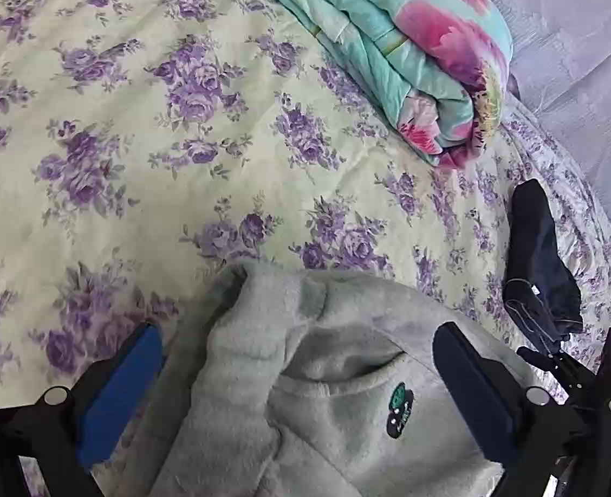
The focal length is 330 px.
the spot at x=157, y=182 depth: 6.4 inches
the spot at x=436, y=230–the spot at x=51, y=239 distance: 11.8 inches
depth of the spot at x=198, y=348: 5.9 inches
